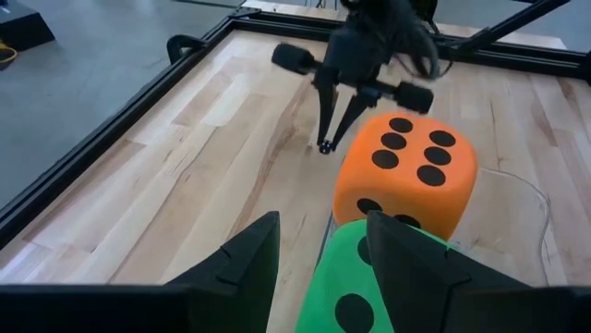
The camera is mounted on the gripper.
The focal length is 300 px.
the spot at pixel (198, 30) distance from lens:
112.6 in
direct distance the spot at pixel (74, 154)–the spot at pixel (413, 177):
16.9 in
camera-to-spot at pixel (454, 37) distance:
24.4 in
